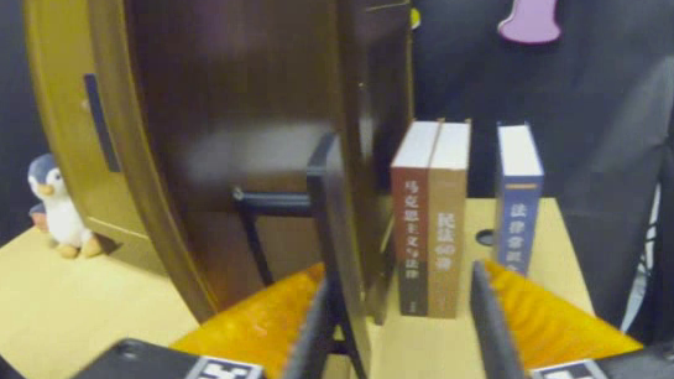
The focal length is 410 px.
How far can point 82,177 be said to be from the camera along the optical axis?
22.78 inches

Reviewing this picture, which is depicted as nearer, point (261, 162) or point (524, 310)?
point (524, 310)

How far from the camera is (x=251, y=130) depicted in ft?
0.639

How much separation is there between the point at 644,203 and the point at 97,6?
1.148 m

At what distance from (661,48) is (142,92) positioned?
1027 millimetres

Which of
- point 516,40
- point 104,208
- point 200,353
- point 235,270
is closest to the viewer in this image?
point 200,353

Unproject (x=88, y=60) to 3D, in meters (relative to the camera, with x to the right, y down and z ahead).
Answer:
(-0.353, -0.173, 0.440)

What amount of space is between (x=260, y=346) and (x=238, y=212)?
98 mm

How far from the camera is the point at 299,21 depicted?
242 mm

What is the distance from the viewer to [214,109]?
0.528 ft

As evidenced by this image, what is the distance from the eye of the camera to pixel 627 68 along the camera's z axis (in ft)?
2.306

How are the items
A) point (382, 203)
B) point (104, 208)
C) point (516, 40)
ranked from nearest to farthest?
point (382, 203)
point (104, 208)
point (516, 40)

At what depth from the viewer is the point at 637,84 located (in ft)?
2.330

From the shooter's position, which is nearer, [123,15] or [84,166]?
[123,15]

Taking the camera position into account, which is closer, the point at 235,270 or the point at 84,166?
the point at 235,270

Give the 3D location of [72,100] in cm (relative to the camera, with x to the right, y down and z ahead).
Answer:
(-40.9, -12.0, 48.9)

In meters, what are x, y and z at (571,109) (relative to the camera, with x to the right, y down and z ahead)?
(0.556, -0.198, 0.800)

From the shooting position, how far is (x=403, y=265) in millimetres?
504

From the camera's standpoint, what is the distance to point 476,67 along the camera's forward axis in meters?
0.802

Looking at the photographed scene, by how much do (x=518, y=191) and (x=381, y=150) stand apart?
0.574 ft

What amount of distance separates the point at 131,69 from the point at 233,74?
6.8 centimetres

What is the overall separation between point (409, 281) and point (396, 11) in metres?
0.423

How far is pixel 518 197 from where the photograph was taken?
0.375 meters
